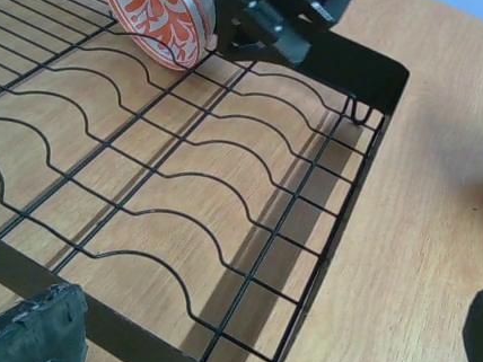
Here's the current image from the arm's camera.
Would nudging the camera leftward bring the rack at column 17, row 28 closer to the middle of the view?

yes

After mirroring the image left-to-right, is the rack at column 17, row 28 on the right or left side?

right

